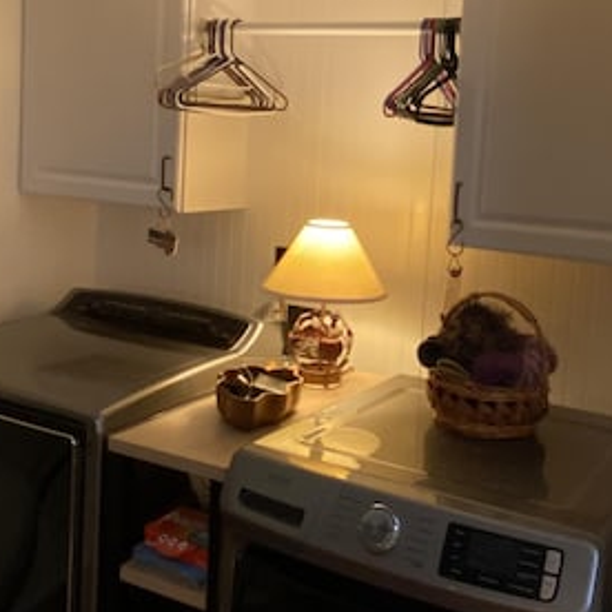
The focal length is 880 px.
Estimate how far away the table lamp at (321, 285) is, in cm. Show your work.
Endpoints: (325, 218), (325, 386)
True size: about 37.4 cm
Apparent size = 386 - 218 = 168 px
Distance = focal length * true size / apparent size = 880 * 37.4 / 168 = 195.9 cm
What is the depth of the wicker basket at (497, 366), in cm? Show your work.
Endpoints: (488, 291), (488, 439)
True size: about 28.1 cm
Apparent size = 439 - 291 = 148 px
Distance = focal length * true size / apparent size = 880 * 28.1 / 148 = 167.1 cm
